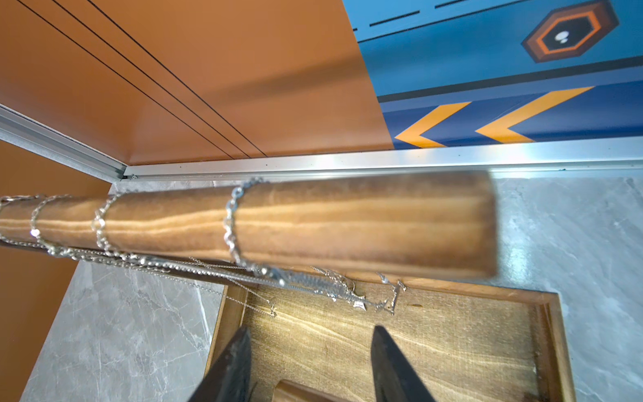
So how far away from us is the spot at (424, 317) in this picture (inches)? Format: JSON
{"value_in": 10.2}
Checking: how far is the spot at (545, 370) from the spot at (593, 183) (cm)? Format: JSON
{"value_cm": 15.0}
